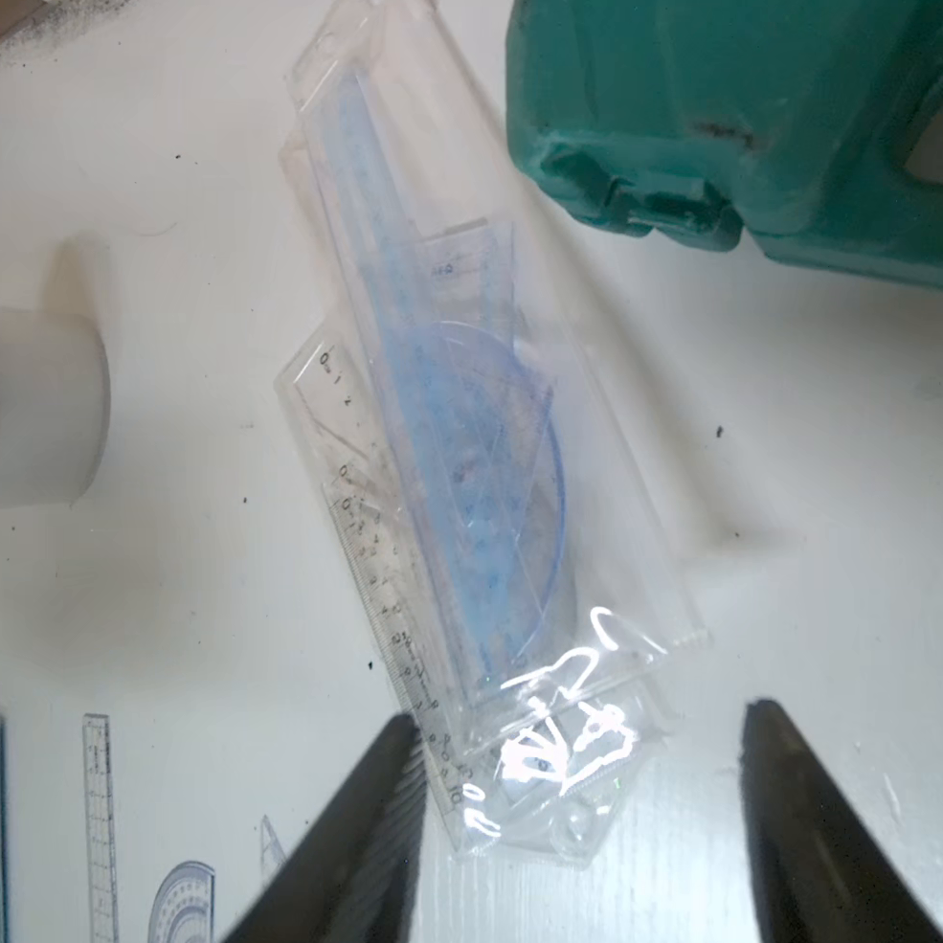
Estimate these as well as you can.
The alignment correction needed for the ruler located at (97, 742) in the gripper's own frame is 23.0cm to the left and 19.5cm down.
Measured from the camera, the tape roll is 29.6cm away.
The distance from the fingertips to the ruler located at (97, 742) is 33.3cm.
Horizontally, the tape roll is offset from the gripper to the left.
